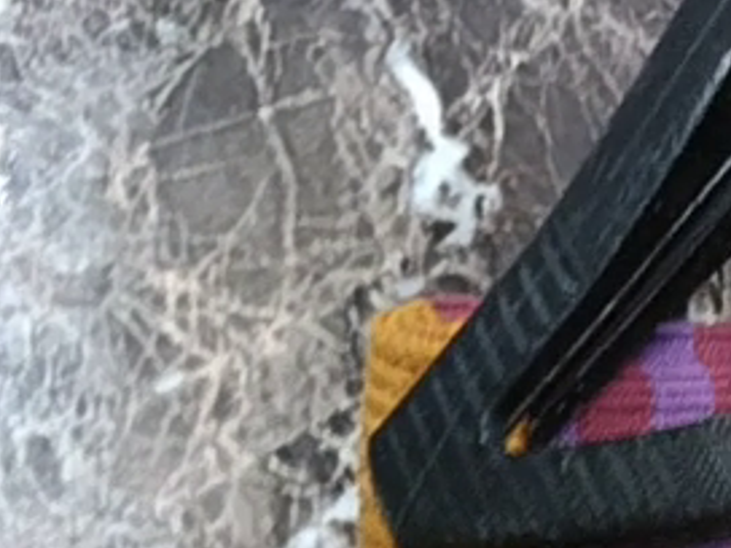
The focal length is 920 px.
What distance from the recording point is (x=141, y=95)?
0.410 feet

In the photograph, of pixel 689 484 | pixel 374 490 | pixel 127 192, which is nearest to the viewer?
pixel 689 484

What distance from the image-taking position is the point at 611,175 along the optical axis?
9.0 cm

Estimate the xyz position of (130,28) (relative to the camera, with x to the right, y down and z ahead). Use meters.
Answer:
(-0.035, -0.036, 0.128)

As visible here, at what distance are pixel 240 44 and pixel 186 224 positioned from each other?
1.17 inches

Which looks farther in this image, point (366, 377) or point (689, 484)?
point (366, 377)

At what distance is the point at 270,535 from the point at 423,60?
7.3 centimetres

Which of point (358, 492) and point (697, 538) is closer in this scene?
point (697, 538)

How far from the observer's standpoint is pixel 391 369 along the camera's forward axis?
110 mm

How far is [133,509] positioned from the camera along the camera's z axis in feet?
0.349

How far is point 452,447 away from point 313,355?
0.094 feet

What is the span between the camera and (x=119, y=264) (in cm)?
11.6

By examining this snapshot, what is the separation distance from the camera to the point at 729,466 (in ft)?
0.250

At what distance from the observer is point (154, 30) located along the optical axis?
0.423ft

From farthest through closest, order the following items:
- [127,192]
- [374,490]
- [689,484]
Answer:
[127,192]
[374,490]
[689,484]

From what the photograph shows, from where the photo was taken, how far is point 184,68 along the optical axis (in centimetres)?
12.8

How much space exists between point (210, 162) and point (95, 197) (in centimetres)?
1.7

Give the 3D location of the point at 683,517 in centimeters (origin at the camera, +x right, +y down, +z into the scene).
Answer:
(2.8, 2.2, 7.8)

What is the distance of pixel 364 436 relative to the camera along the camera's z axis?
11.4 cm

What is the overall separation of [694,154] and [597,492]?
0.113 feet

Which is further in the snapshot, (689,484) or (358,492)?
(358,492)

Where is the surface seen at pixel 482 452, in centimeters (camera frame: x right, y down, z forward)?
(1.2, 1.8, 9.3)
